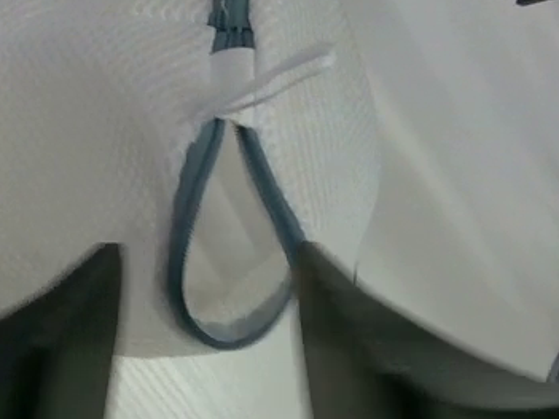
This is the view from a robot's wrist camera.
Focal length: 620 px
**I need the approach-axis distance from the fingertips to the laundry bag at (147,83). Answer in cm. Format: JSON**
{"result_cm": 2.6}

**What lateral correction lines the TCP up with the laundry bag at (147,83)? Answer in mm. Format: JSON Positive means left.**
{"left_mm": 14}

